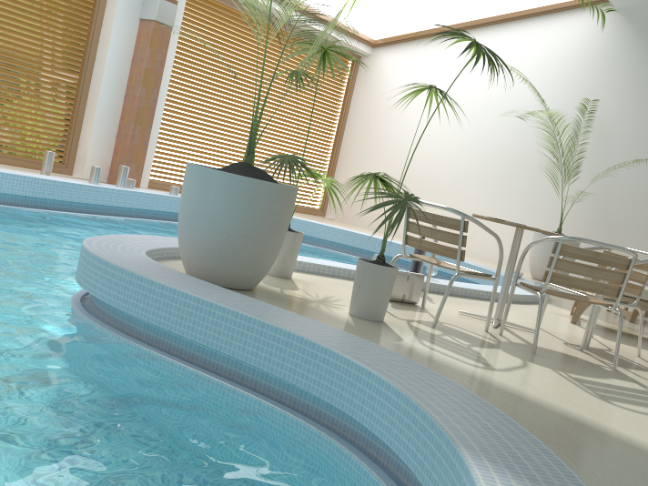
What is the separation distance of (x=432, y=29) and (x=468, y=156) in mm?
2305

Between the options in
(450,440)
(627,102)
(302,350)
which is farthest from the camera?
(627,102)

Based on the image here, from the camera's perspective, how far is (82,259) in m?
4.46

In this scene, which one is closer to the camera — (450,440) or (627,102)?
(450,440)

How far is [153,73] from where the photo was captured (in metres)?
10.7

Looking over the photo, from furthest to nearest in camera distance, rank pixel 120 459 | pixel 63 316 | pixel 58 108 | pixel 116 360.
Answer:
1. pixel 58 108
2. pixel 63 316
3. pixel 116 360
4. pixel 120 459

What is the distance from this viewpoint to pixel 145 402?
10.3 feet

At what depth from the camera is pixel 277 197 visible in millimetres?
4521

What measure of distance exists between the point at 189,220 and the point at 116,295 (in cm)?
66

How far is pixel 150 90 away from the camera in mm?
10712

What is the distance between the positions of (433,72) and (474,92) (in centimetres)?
90

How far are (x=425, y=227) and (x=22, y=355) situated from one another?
265cm

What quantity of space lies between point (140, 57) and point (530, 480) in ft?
31.2

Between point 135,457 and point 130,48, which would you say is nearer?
point 135,457

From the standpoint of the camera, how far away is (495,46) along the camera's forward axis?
13.0 m

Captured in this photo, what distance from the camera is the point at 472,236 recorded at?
13010mm

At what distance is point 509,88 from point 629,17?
207cm

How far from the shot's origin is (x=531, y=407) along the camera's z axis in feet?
10.9

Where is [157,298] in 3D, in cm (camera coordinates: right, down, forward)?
(-79, 26, 390)

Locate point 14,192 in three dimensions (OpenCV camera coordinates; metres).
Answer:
(-3.07, -0.50, 8.23)

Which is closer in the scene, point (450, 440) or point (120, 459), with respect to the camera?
point (450, 440)

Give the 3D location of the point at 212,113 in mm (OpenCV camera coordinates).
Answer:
(-1716, -2005, 12641)

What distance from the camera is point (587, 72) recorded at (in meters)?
12.0
